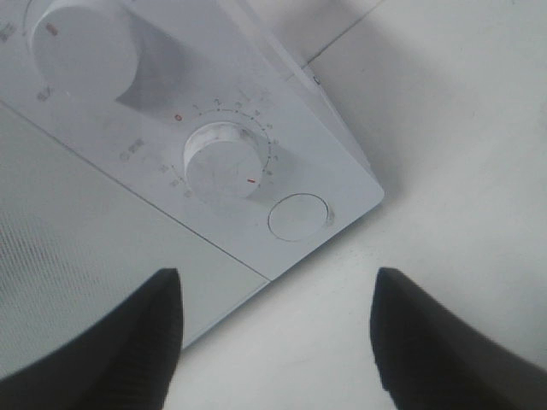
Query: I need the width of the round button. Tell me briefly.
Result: Something like 0.035 metres.
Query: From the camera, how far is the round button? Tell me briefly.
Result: Roughly 0.243 metres.
